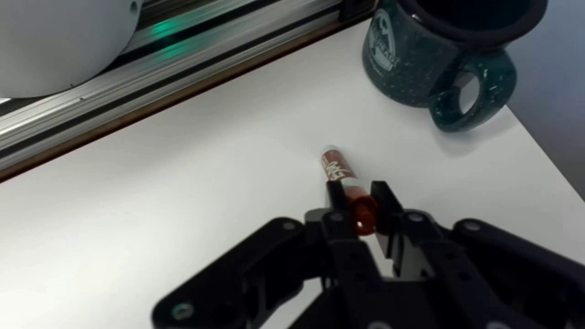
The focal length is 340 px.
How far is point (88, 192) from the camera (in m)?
0.248
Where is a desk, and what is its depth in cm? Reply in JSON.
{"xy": [255, 132], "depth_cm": 27.1}
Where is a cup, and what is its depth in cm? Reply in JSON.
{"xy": [418, 68], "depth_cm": 23.5}
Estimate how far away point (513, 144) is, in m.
0.282
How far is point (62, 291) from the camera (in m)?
0.227
